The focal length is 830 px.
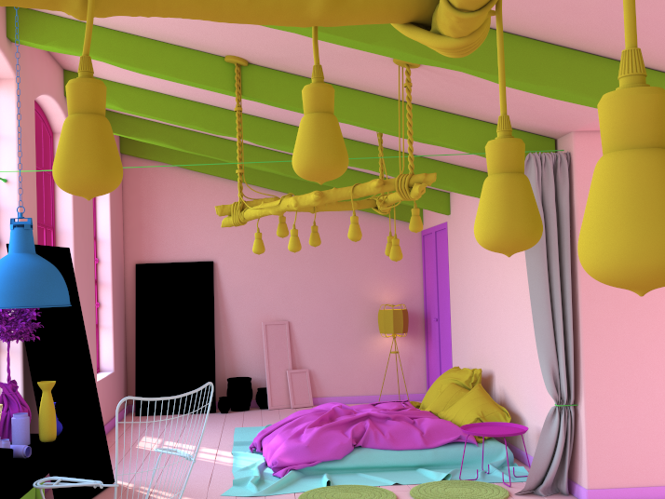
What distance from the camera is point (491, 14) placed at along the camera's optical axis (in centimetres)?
140

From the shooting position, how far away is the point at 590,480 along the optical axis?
6.51 m

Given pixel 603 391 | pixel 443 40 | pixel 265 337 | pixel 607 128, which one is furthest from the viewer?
pixel 265 337

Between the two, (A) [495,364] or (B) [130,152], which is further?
(B) [130,152]

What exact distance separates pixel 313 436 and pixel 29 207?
10.9ft

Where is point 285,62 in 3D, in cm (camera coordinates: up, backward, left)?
(147, -652, 37)

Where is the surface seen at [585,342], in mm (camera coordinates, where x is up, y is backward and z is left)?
(-731, -6565, -1987)

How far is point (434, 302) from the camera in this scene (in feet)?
39.1

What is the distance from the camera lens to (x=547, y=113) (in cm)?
630

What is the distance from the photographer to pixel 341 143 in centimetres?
146

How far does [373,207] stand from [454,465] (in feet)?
8.75

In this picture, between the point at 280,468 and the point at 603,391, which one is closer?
the point at 603,391

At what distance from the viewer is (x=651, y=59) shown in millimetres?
4801

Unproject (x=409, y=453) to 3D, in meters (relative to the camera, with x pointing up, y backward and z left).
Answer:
(-1.94, -7.84, -0.73)

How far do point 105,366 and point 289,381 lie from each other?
2672 mm

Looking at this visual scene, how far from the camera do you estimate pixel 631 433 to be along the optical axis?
21.5 ft

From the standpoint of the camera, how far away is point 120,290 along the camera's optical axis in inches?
464

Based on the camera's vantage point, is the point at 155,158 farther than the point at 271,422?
Yes

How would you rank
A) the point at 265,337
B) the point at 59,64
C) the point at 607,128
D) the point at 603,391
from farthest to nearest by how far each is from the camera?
1. the point at 265,337
2. the point at 59,64
3. the point at 603,391
4. the point at 607,128

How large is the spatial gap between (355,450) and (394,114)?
3.20 meters

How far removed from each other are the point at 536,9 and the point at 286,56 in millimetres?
2371

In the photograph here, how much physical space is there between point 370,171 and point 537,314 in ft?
14.1

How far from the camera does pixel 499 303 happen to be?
8707mm
